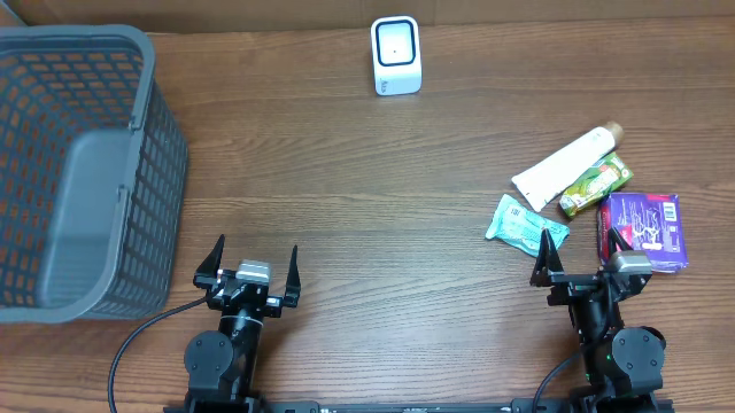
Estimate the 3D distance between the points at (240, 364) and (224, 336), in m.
0.047
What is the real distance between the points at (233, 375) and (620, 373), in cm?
44.6
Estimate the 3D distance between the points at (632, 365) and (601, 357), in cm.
4.5
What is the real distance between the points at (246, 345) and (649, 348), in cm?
48.0
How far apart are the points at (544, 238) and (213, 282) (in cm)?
45.3
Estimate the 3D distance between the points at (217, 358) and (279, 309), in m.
0.126
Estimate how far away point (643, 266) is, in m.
0.687
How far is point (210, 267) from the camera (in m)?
0.709
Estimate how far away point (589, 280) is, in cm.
67.4
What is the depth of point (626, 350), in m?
0.579
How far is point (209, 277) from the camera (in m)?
0.703
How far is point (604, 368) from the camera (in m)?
0.616
